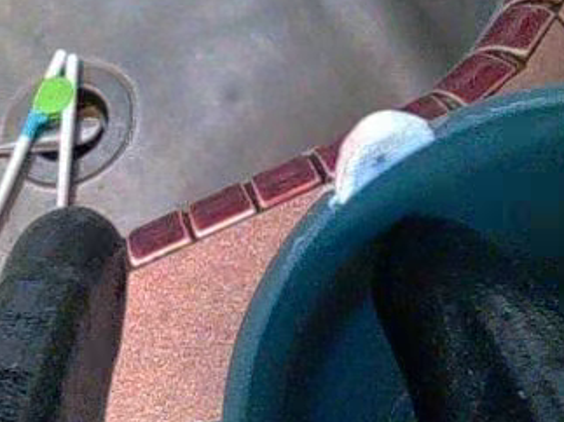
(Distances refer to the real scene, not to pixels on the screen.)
Question: Judging from the image, how far is pixel (299,147) from pixel (536,234)?
Answer: 25.4 centimetres

Question: Give the depth of pixel (299,147) relative to the camera.
Answer: 36.7 centimetres

Question: What distance is there between pixel (486,119) and pixel (14,377)?
Answer: 6.1 centimetres

Question: camera to pixel (407,323) distance pls
Answer: 9.1 centimetres

